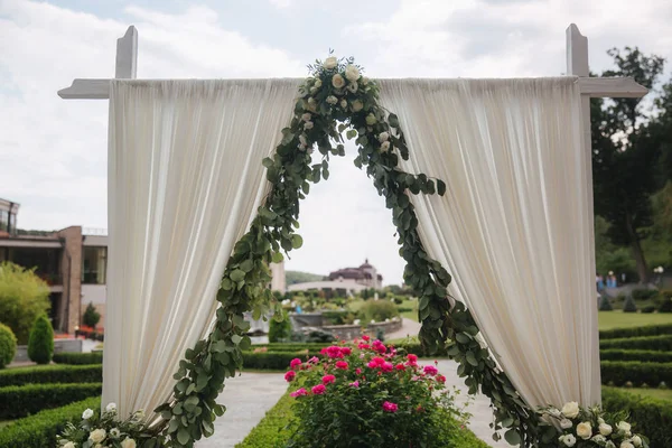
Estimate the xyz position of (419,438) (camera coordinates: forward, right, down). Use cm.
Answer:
(361, 57, 147)

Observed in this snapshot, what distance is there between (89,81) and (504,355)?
2.61 meters

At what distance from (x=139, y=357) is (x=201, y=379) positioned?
39 cm

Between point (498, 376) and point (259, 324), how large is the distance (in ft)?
56.7

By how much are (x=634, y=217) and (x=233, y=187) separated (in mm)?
24389

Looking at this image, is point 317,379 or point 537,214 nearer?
point 537,214

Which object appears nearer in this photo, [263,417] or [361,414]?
[361,414]

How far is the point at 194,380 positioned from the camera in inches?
98.5

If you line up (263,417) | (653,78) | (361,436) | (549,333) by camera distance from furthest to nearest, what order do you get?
(653,78) → (263,417) → (361,436) → (549,333)

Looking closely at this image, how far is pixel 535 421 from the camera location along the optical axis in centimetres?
254

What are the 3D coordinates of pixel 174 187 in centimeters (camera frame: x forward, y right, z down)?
(274, -84, -19)

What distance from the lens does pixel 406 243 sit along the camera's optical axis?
2.67m

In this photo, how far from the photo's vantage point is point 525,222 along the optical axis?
8.87ft

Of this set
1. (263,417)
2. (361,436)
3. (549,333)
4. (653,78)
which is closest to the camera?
(549,333)

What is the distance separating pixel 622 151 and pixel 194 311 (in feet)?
78.9

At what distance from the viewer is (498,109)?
2.79 meters

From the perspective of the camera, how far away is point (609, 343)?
11086 millimetres

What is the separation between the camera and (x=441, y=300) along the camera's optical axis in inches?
103

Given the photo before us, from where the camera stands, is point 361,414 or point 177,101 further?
point 361,414

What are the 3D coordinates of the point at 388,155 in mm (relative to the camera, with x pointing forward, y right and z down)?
(2705, 268, -355)

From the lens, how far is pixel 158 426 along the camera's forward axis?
101 inches

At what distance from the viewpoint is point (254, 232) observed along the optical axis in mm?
2635

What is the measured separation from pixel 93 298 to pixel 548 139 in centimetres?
2612
